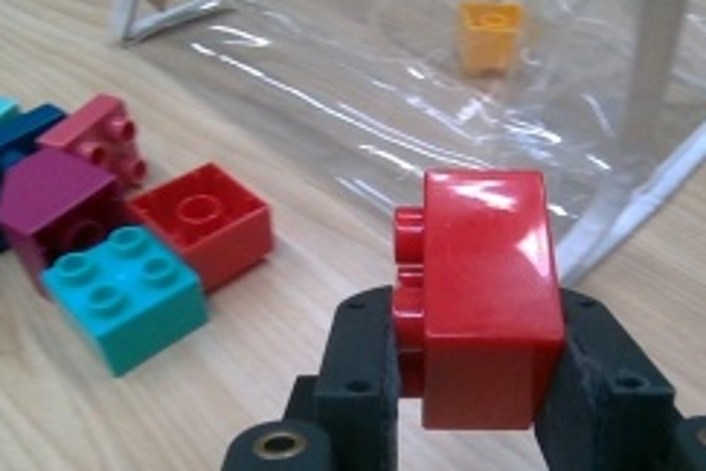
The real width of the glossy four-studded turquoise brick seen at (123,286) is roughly 3.1 cm.
